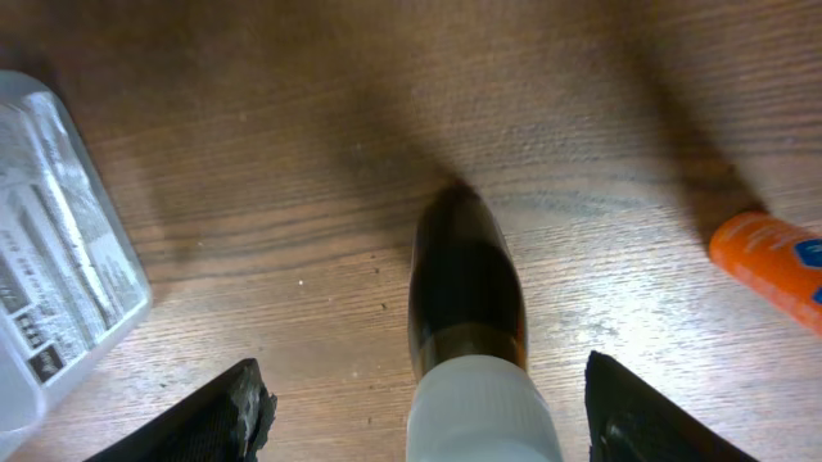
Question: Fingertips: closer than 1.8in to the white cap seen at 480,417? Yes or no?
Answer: Yes

